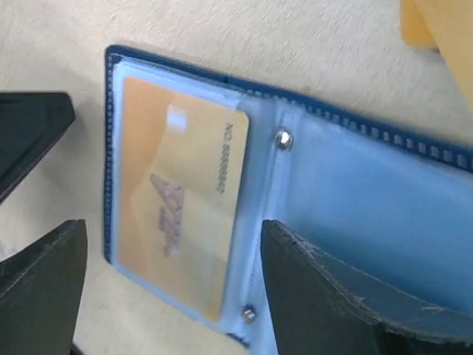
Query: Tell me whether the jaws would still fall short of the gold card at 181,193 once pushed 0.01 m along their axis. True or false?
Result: True.
